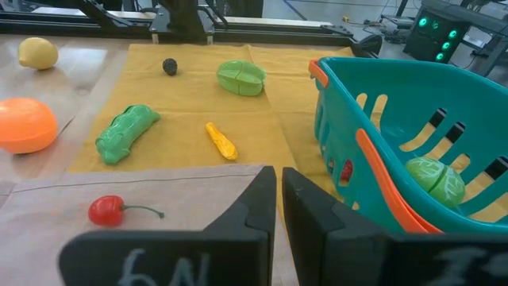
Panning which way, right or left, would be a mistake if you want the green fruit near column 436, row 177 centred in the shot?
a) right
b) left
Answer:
b) left
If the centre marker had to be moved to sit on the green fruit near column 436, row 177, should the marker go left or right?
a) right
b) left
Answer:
a) right
